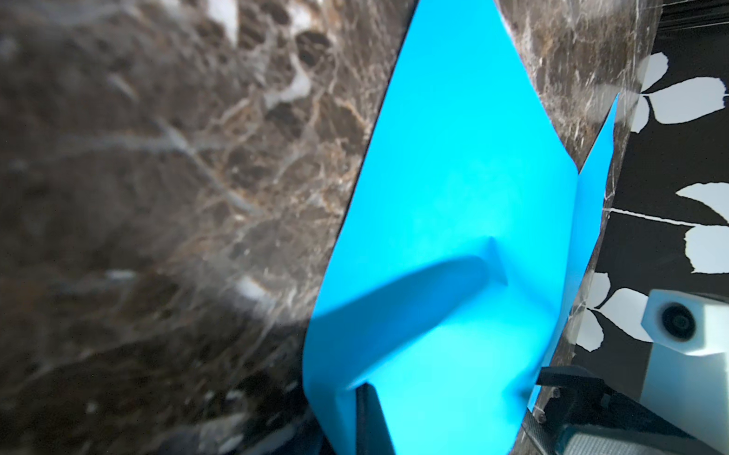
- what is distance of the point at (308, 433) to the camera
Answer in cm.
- about 8.8cm
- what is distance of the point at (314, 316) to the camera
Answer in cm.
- about 8.0cm
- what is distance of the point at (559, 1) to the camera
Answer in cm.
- about 17.1cm
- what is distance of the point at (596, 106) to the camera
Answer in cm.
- about 30.2cm
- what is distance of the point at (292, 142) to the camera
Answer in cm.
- about 6.6cm
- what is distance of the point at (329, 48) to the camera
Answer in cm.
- about 6.8cm
